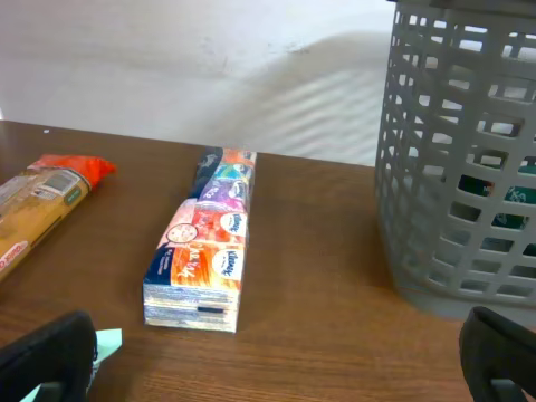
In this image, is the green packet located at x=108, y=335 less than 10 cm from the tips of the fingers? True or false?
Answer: False
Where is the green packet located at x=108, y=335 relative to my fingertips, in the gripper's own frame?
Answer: 11.8 cm left, 11.4 cm down, 10.6 cm forward
